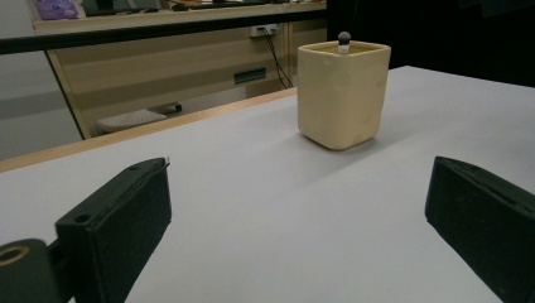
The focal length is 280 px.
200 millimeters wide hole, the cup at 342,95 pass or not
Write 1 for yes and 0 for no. 1
